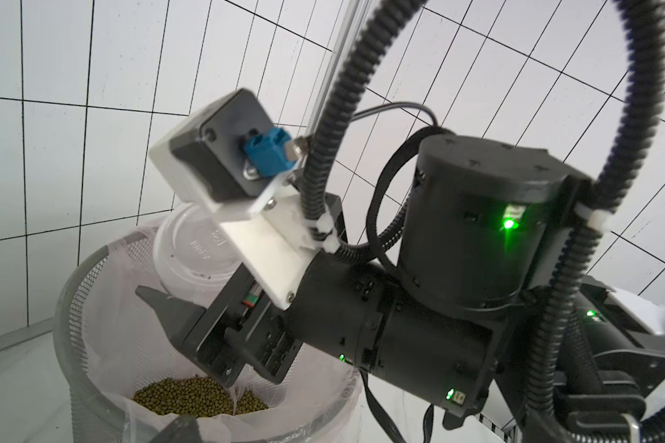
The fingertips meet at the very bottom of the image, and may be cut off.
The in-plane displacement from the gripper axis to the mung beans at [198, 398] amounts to 196 millimeters to the left and 265 millimeters down.
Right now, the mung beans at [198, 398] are 400 millimeters from the gripper tips.
